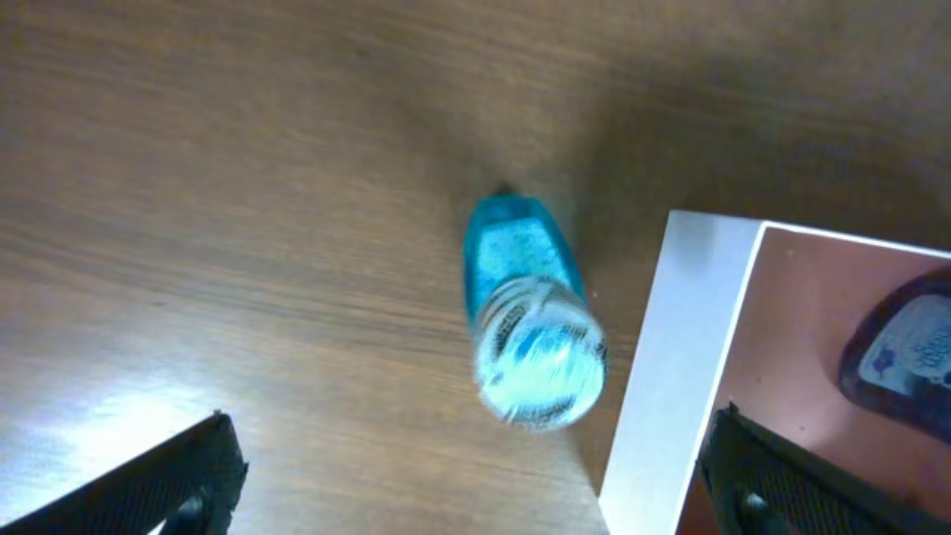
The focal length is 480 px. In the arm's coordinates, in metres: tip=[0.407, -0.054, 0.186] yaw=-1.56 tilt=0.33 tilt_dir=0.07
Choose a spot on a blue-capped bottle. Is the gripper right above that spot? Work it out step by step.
Blue-capped bottle: at (540, 344)
Spot straight below the gripper: (481, 283)
Gap right in the picture ≈ 0.020 m
Gap up in the picture ≈ 0.002 m
Picture right, in the arm's axes = (cos(yaw), sin(yaw)) = (cos(-1.56), sin(-1.56)) = (0.011, -1.000)
Picture up, in the arm's axes = (-sin(yaw), cos(yaw)) = (1.000, 0.011)
Move = gap right · picture right + gap up · picture up = 0.020 · (0.011, -1.000) + 0.002 · (1.000, 0.011) = (0.002, -0.020) m
New position = tip + move = (0.407, -0.054) + (0.002, -0.020) = (0.409, -0.074) m
Length of the move = √(0.002² + (-0.020)²) = 0.02010 m
Lined up (within 0.02 m)? 0.02010 ≥ 0.02, so no
